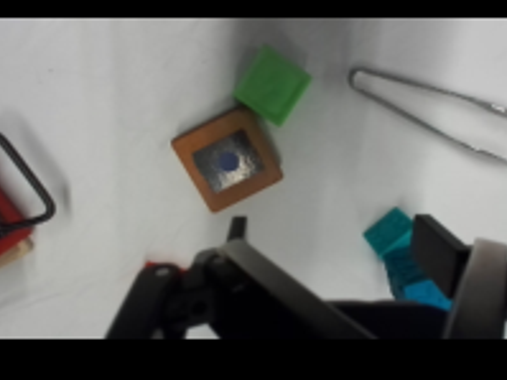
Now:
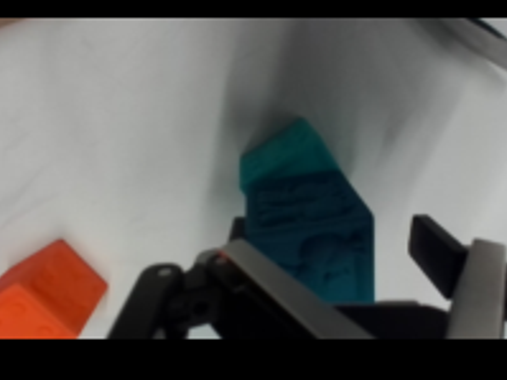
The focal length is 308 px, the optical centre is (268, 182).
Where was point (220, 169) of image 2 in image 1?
[350, 241]
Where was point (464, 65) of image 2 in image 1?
[480, 165]
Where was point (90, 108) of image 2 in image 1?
[281, 221]
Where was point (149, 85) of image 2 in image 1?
[311, 205]
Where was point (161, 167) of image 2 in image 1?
[318, 245]
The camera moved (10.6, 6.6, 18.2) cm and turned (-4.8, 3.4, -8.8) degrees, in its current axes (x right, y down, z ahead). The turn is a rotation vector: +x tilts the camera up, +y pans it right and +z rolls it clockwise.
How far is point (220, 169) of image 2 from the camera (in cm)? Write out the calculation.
Same point in image 1: (350, 241)
Lens distortion: small
With the camera's turn undone = (350, 241) rotated by (4.8, -3.4, 8.8) degrees = (322, 224)
Shift in x = 322 - 220 = 102 px
Pixels from centre = 322 - 268 = 54 px
Depth = (focal length * move right - pixels from centre * move ahead) / shift = (308 * 10.6 - 54 * 18.2) / 102 = (3264.8 - 982.8) / 102 = 2282 / 102 = 22.4 cm
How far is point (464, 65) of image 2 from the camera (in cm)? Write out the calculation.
Same point in image 1: (480, 165)
Lens distortion: small
With the camera's turn undone = (480, 165) rotated by (4.8, -3.4, 8.8) degrees = (457, 170)
Shift in y = 170 - 65 = 105 px
Pixels from centre = 170 - 182 = -12 px
Depth = (focal length * move down - pixels from centre * move ahead) / shift = (308 * 6.6 - (-12) * 18.2) / 105 = (2032.8 - (-218.4)) / 105 = 2251.2 / 105 = 21.4 cm
